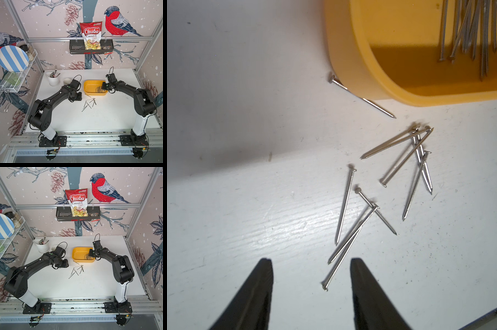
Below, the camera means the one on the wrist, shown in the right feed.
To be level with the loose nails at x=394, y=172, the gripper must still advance ten centimetres.
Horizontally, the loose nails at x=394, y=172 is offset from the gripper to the right.
